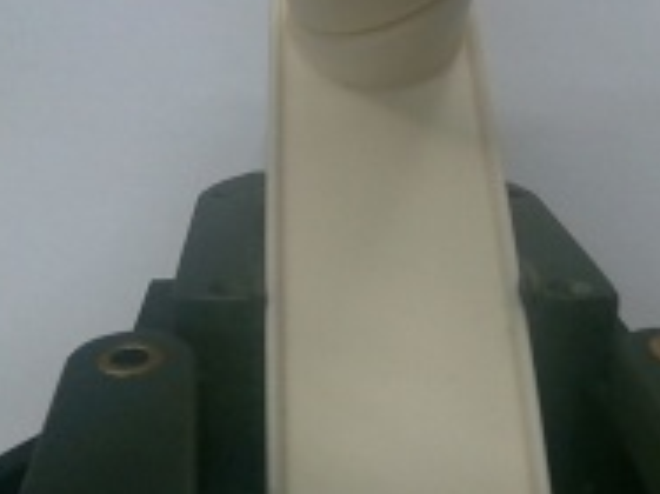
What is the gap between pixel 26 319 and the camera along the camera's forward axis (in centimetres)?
18.9

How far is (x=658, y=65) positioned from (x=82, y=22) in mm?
173

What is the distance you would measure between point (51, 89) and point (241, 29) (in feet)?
0.203

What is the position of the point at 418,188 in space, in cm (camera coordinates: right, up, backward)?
(1.0, 0.7, -8.6)

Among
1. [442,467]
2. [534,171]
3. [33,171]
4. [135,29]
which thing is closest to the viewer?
[442,467]

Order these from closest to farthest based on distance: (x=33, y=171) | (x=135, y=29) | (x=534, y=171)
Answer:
(x=534, y=171) → (x=33, y=171) → (x=135, y=29)

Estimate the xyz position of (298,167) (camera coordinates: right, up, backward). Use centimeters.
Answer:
(-0.4, 0.9, -8.8)

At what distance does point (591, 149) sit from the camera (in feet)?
0.581

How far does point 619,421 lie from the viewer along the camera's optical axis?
0.239 feet

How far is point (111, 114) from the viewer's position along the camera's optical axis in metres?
0.221

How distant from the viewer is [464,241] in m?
0.083

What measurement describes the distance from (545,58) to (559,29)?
10mm

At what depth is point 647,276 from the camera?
0.158 meters

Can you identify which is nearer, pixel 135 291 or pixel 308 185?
pixel 308 185

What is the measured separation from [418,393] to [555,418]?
0.68 inches

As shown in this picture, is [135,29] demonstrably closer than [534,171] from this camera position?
No

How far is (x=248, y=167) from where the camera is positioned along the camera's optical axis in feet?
0.650

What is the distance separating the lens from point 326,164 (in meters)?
0.088

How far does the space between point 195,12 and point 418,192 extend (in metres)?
0.172

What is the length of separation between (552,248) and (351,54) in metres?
0.032

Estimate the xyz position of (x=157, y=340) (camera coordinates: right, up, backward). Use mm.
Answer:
(-17, -9, -76)

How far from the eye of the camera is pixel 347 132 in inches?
3.55

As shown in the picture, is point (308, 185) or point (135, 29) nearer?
point (308, 185)
